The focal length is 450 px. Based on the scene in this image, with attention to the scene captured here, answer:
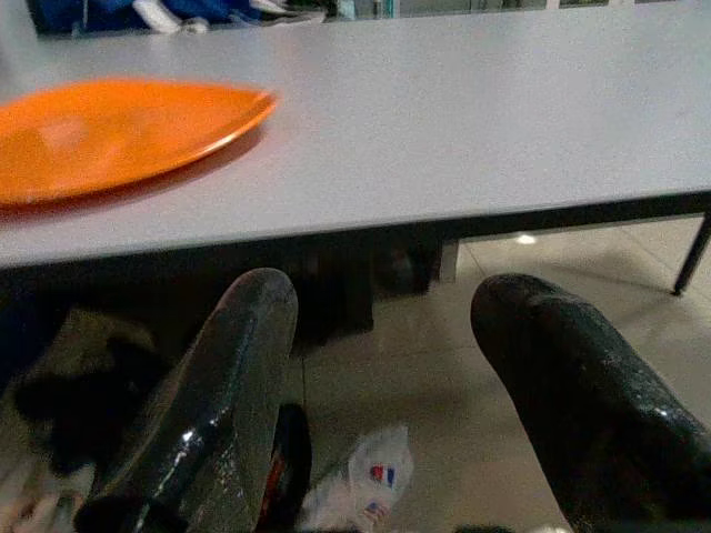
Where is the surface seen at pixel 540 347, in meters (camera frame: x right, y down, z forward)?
(0.031, 0.014, 0.074)

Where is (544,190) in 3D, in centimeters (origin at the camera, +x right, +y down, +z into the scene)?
(9.9, -3.7, 23.4)

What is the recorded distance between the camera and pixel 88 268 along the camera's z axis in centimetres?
20.7

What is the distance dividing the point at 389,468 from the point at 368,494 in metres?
0.066

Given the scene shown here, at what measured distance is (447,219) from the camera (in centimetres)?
21.7

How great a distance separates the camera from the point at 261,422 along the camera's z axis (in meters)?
0.071

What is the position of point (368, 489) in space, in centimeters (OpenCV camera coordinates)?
(2.4, 40.8, 80.3)

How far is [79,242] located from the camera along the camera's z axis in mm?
214

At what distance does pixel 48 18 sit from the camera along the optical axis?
82.6 centimetres

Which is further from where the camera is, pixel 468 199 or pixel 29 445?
pixel 29 445

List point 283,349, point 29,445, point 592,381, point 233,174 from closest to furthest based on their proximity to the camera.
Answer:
point 592,381 < point 283,349 < point 233,174 < point 29,445

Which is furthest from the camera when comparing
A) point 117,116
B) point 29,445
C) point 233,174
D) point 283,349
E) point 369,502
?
point 369,502

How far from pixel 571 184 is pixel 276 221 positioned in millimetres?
155

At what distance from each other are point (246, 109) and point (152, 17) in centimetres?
64.8

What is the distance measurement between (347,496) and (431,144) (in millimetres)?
701

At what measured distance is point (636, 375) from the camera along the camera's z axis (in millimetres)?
61

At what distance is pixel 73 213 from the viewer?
237 millimetres

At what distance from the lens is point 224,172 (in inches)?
10.61

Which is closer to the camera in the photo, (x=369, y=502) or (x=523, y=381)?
(x=523, y=381)

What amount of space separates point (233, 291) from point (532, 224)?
178 millimetres

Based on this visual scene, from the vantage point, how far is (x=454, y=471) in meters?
0.863

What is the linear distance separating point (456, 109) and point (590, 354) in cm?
31.2

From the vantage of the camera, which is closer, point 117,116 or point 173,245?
point 173,245
